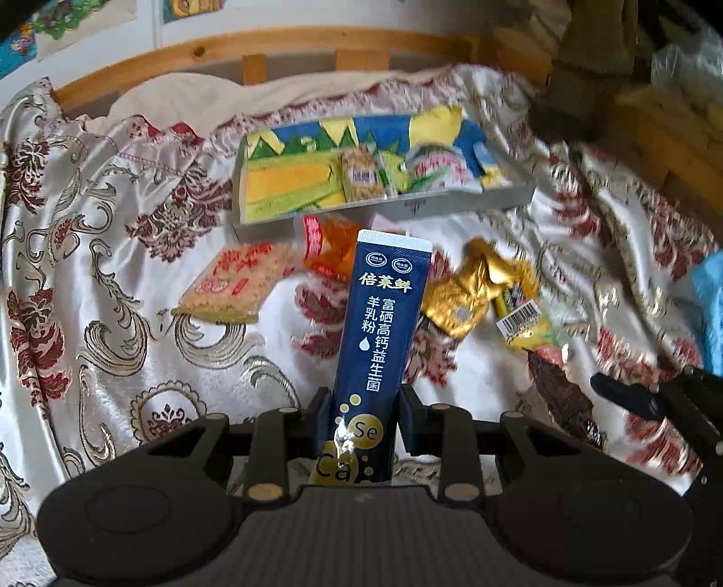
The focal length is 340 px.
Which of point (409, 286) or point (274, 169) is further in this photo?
point (274, 169)

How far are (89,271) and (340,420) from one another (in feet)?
0.897

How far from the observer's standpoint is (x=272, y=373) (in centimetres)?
23.3

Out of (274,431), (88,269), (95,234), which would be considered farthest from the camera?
(95,234)

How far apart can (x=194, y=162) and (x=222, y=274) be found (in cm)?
26.6

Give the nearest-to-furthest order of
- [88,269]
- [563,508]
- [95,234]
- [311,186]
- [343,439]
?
[563,508] < [343,439] < [88,269] < [95,234] < [311,186]

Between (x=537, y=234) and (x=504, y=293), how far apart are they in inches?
4.31

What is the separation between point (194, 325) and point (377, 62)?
2.124ft

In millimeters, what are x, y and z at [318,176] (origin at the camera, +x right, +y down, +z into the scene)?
(-60, -178, 407)

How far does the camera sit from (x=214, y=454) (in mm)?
71

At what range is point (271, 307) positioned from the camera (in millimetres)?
262

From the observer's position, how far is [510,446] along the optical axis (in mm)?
77

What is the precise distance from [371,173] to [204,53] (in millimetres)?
462

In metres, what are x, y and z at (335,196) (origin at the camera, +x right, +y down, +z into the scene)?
(-0.035, -0.139, 0.379)

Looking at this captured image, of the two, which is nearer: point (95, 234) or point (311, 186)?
point (95, 234)

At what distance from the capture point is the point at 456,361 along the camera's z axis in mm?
256

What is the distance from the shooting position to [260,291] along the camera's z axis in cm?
25.3

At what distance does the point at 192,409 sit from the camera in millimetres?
208

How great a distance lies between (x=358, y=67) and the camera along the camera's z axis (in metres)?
0.560

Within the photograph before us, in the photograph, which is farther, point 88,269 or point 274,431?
point 88,269

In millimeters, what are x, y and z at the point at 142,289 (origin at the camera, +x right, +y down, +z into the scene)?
(-217, -24, 274)

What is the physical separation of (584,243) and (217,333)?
427mm

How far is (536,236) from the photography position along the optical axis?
1.102 feet
